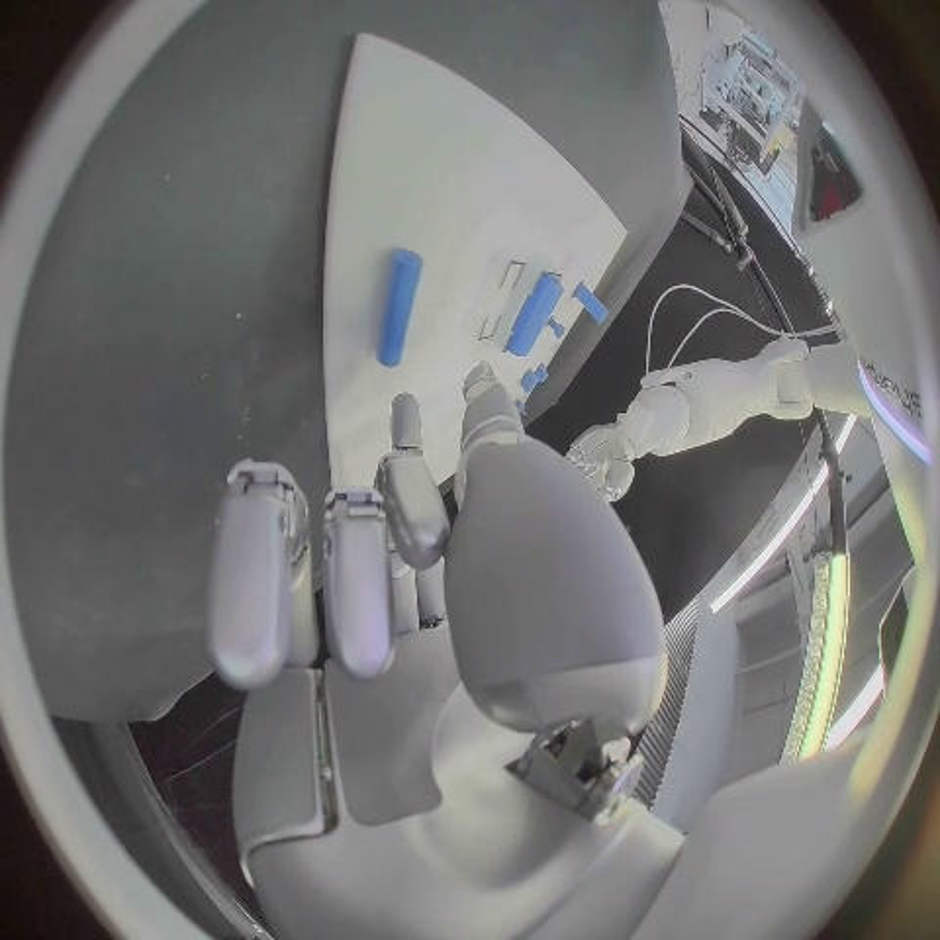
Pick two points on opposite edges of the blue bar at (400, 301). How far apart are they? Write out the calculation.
Actual size ≈ 5.0 cm
Endpoints: (392, 367), (407, 251)
Apparent size = √((407 - 392)² + (367 - 251)²) = 117 px
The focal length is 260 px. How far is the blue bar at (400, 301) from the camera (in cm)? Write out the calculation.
Distance from the camera = focal length · actual size / apparent size = 260 · 5.0 / 117 = 11.1 cm
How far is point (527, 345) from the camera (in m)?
0.215
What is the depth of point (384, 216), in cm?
8.8
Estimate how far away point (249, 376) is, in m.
0.094
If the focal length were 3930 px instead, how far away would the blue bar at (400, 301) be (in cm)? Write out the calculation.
Distance from the camera = focal length · actual size / apparent size = 3930 · 5.0 / 117 = 167.9 cm
